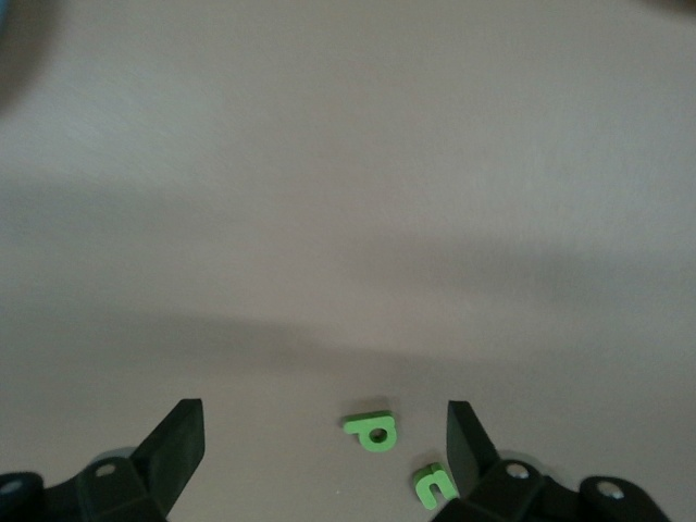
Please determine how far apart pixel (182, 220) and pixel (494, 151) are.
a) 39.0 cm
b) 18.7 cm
b) 18.7 cm
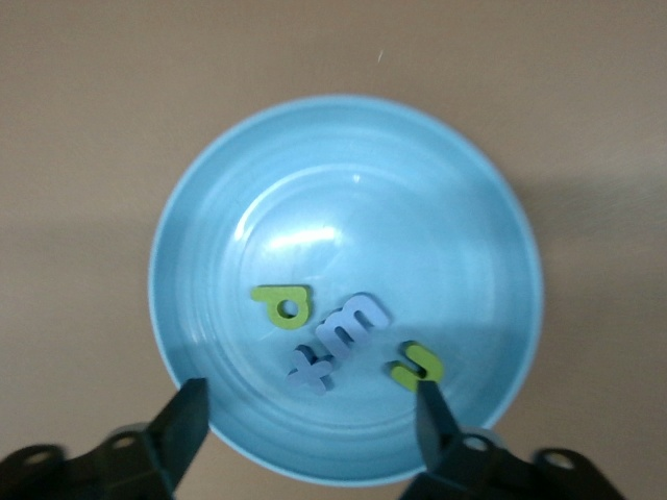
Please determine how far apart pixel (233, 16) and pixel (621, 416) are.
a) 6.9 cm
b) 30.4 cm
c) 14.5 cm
b) 30.4 cm
